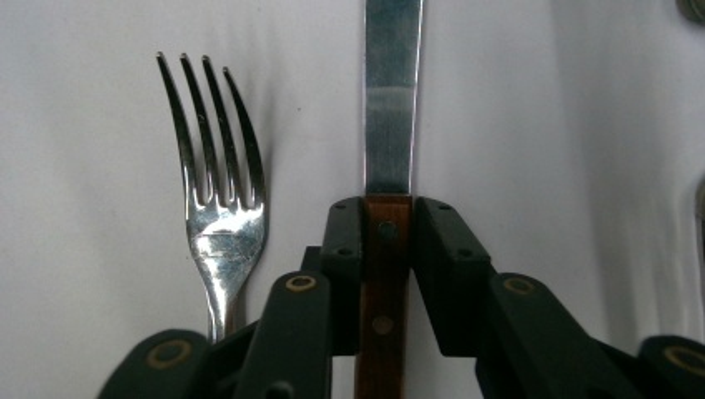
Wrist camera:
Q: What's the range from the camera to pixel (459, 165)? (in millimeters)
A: I'd say 103 millimeters.
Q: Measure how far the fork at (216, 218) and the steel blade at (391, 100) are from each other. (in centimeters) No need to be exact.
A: About 6 centimeters apart.
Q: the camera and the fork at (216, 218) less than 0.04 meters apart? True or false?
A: False
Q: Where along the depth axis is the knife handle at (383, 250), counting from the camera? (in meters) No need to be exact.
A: Approximately 0.09 meters.
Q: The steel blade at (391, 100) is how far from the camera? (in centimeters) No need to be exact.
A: Estimated at 8 centimeters.
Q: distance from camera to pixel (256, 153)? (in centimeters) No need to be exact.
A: It's roughly 10 centimeters from the lens.
